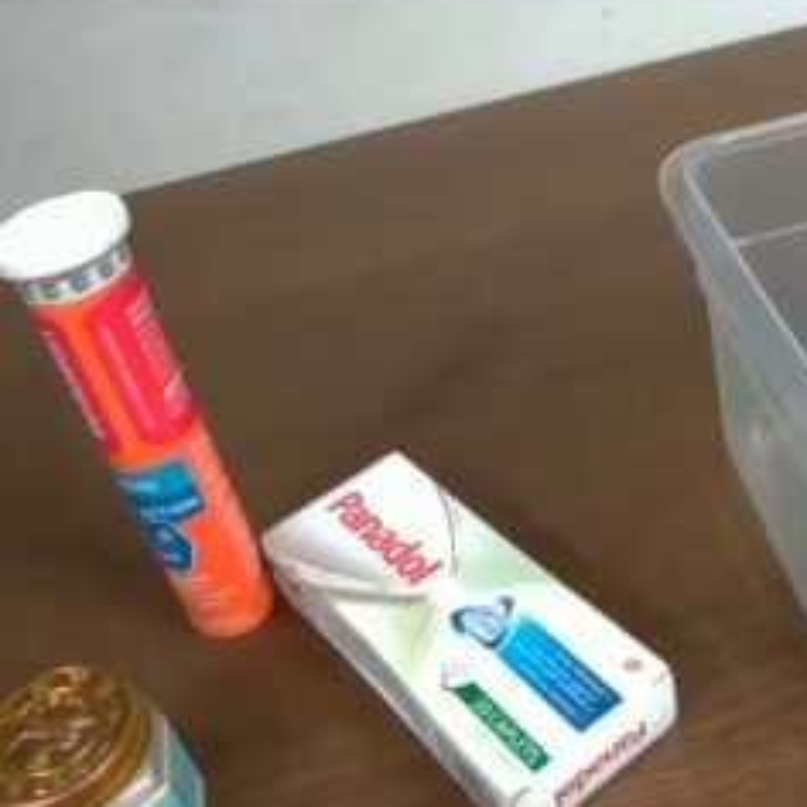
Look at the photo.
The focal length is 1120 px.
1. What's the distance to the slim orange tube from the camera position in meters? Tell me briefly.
Roughly 0.256 meters.
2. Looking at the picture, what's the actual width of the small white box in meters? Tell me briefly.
About 0.052 meters, judging by the image.
